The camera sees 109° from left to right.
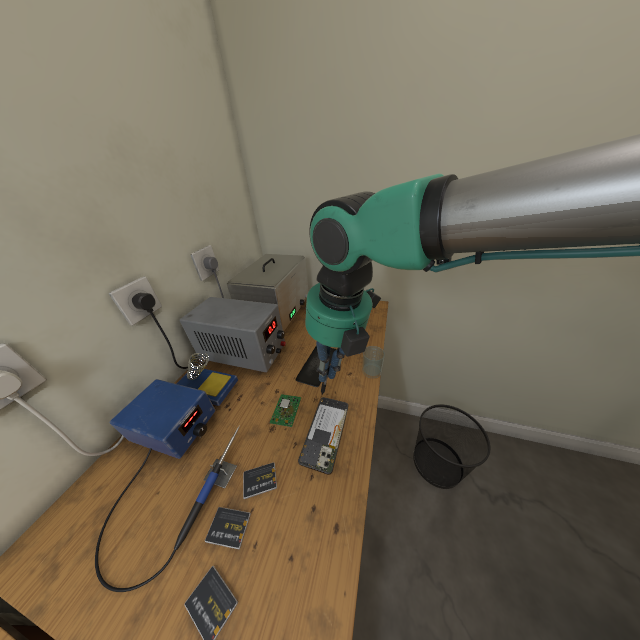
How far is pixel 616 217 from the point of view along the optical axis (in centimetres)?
12.5

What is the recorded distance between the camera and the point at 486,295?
32.65 inches

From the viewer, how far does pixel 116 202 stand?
0.46m

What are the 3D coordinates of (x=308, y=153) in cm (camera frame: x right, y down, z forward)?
(-3.7, -54.2, 73.7)

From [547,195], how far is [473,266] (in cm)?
76.6

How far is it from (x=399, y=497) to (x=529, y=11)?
5.022 feet

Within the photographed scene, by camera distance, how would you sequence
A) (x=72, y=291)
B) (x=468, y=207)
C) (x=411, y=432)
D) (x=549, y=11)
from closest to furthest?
1. (x=468, y=207)
2. (x=72, y=291)
3. (x=549, y=11)
4. (x=411, y=432)

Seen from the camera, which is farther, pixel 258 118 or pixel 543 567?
pixel 543 567

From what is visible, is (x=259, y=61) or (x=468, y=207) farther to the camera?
(x=259, y=61)

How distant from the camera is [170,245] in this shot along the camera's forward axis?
0.58m

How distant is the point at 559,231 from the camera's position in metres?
0.14

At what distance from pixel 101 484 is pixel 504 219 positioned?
73.2 cm

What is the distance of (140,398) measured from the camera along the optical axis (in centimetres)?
49.5

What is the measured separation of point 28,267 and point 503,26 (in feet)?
3.41

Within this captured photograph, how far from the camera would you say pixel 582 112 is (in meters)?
0.53

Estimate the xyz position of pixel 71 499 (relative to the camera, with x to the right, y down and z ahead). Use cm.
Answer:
(-46.4, 33.5, 42.3)

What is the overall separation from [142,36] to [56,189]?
0.39 meters

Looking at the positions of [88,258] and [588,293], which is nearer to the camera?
[88,258]

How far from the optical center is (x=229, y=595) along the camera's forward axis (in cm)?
31.4

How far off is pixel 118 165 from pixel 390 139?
0.68 metres

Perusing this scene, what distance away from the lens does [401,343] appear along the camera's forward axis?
1.06 metres

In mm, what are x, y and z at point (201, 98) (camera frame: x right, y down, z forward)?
(-322, -603, 616)

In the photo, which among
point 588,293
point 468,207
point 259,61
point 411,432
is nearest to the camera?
point 468,207
